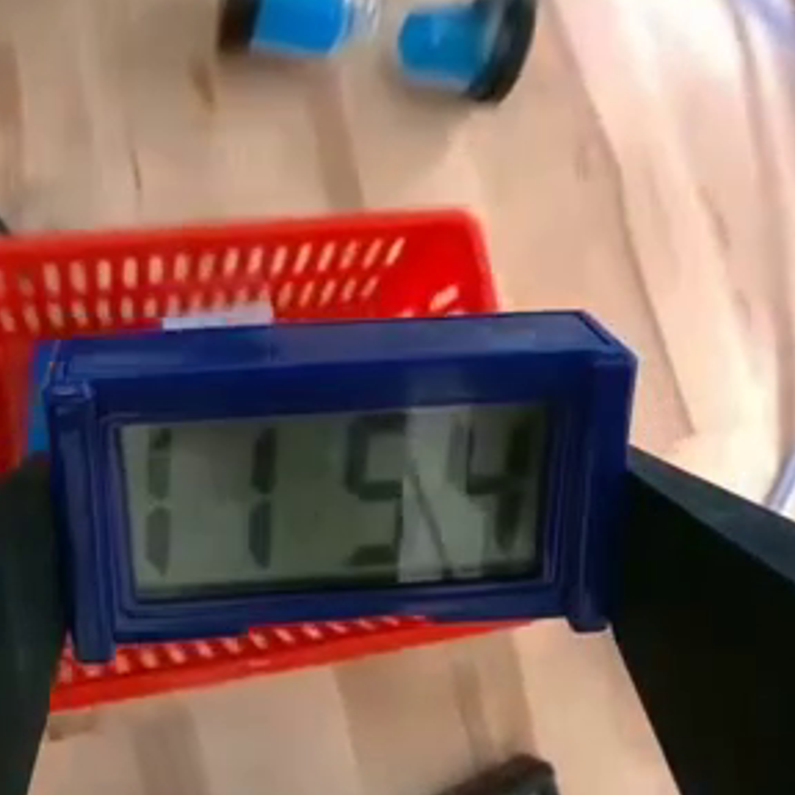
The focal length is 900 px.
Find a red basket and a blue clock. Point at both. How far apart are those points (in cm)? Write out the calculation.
Red basket: pixel (365, 266), depth ≈ 26.6 cm
Blue clock: pixel (321, 470), depth ≈ 9.5 cm
Difference across the image ≈ 4.3 cm
Depth difference = 26.6 − 9.5 = 17.1 cm
Total distance = √(difference across the image² + depth difference²) = √(4.3² + 17.1²) = 17.6 cm
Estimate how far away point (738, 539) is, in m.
0.079
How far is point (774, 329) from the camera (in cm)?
33.3
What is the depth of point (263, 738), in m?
0.266
